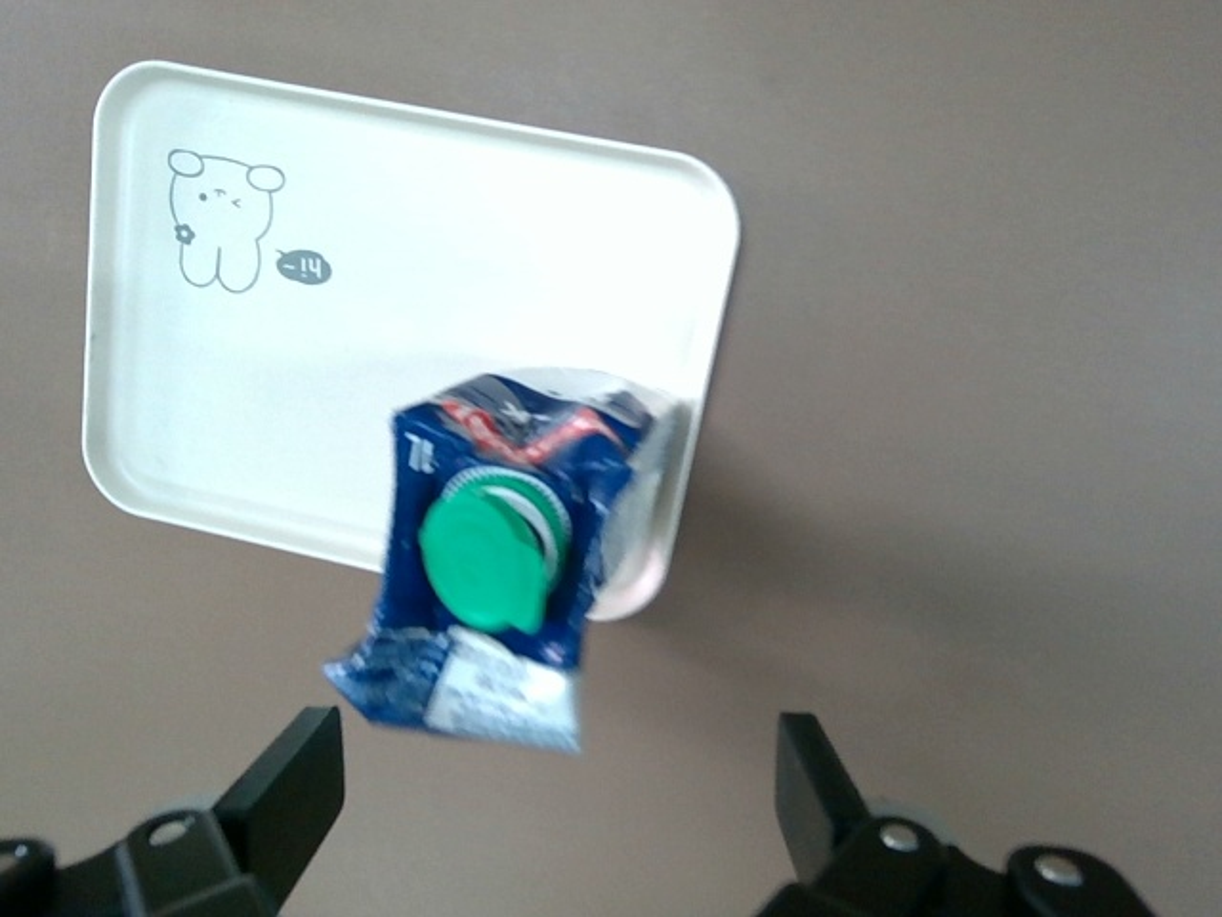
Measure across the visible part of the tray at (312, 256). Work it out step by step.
Actual span ≈ 22.3 cm
Edges: (348, 565), (428, 109)
Span in the image = √((428 − 348)² + (565 − 109)²) = 463 px
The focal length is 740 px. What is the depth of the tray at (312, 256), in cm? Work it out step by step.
Depth = focal length × actual span / span in the image = 740 × 22.3 / 463 = 35.6 cm
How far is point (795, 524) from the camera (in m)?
0.353
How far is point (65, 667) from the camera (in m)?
0.411
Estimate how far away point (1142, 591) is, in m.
0.341
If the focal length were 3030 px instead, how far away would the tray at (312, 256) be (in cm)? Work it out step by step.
Depth = focal length × actual span / span in the image = 3030 × 22.3 / 463 = 145.9 cm
